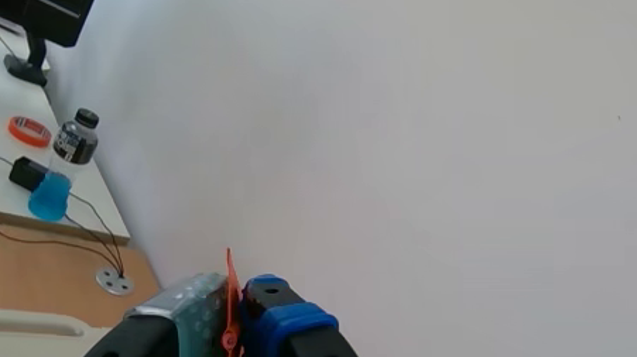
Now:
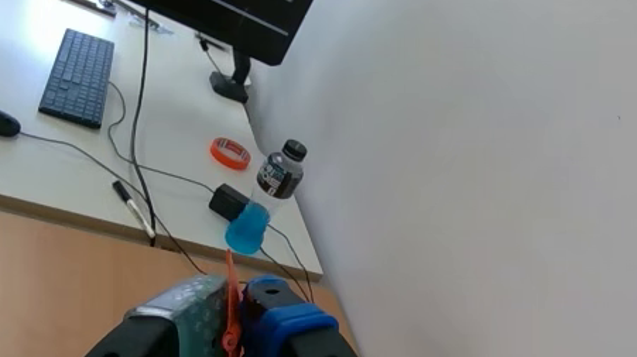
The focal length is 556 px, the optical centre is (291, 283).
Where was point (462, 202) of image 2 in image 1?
[238, 157]
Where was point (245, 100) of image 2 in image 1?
[44, 84]
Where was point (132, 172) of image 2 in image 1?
out of view
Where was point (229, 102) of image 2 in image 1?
[26, 84]
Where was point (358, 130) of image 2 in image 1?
[151, 104]
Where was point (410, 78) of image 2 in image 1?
[191, 55]
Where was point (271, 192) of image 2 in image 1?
[68, 158]
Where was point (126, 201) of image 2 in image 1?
out of view
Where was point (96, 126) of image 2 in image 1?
out of view
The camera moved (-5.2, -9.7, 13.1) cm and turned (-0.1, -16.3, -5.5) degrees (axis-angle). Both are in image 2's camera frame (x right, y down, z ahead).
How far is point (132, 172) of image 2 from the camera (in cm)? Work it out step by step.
In image 1: out of view, so can't triangulate
Estimated depth ~ 100.4 cm
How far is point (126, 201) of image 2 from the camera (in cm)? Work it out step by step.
In image 1: out of view, so can't triangulate
Estimated depth ~ 93.4 cm
